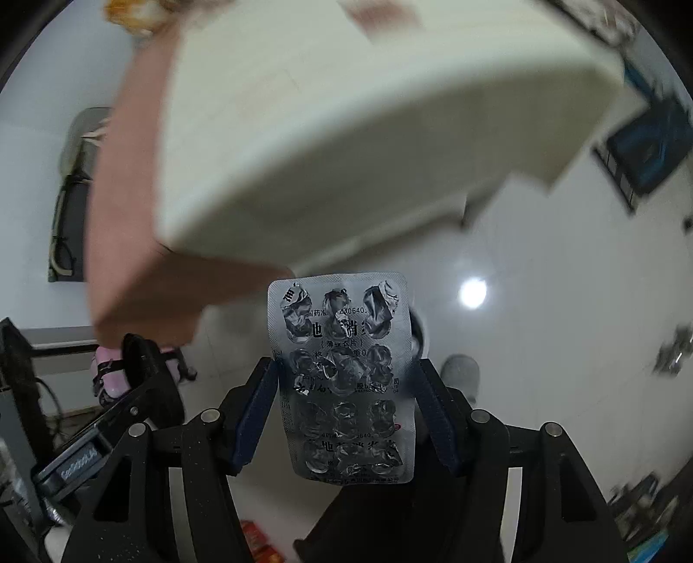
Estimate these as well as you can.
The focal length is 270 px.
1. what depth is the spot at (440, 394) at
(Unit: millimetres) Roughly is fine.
Approximately 84 mm
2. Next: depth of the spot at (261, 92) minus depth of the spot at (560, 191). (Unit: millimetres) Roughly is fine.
Approximately -485 mm
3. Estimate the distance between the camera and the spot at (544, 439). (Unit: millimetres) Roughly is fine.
Approximately 55 mm
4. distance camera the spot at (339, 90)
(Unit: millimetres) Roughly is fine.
Approximately 122 mm
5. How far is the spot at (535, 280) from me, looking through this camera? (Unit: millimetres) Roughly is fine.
Approximately 665 mm
